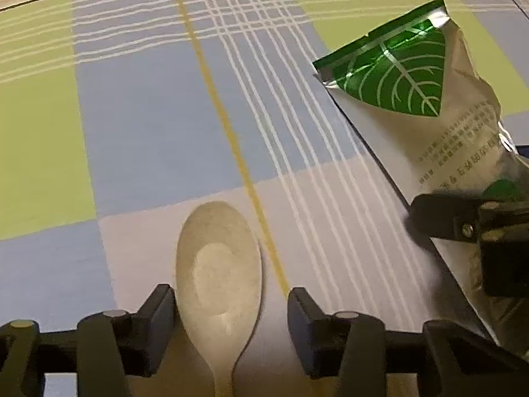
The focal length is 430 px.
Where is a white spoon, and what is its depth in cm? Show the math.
Pixel: (217, 266)
Endpoints: (178, 305), (260, 307)
Span in the image = √((260 - 178)² + (307 - 305)²) = 82 px
Actual span ≈ 3.0 cm
Depth = focal length × actual span / span in the image = 430 × 3.0 / 82 = 15.7 cm
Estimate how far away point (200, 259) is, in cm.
15.8
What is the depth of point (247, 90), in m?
0.221
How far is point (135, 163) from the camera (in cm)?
19.7
